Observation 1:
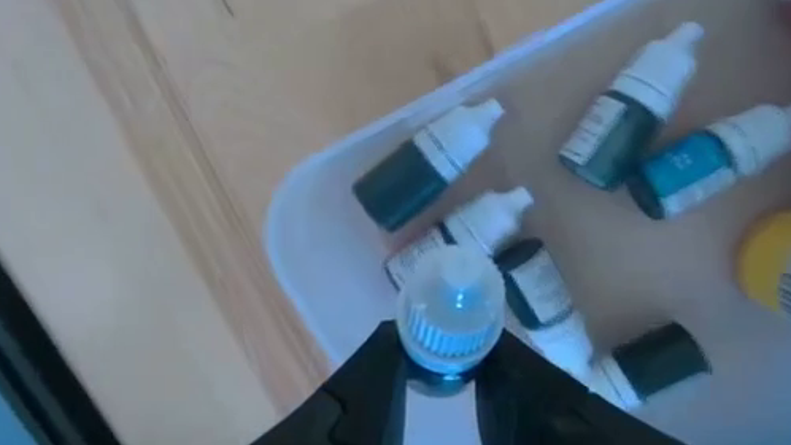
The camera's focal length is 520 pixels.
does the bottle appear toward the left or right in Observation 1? right
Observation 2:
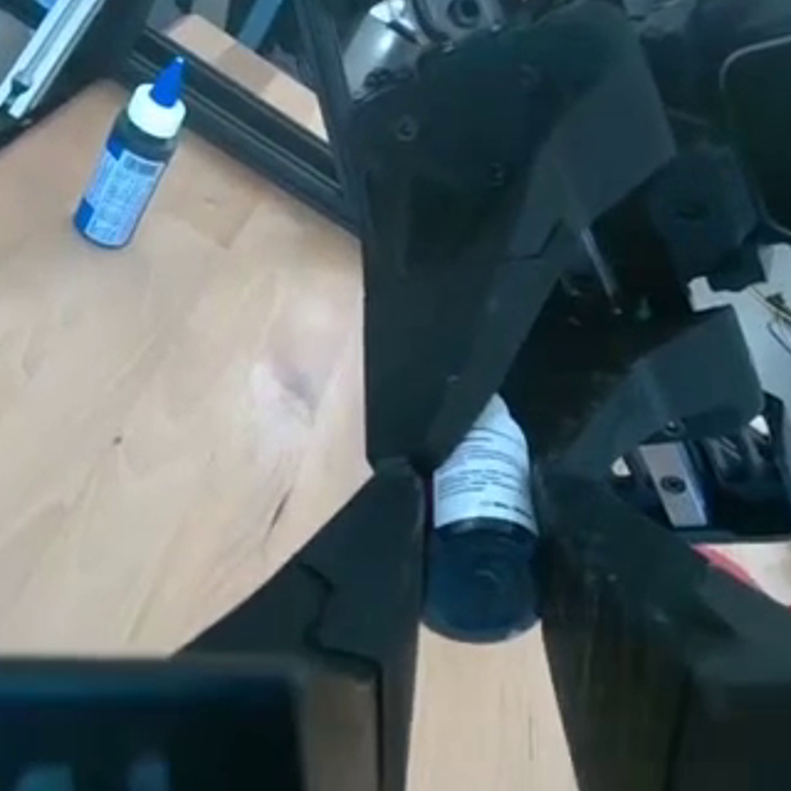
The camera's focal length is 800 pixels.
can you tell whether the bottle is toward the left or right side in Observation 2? left
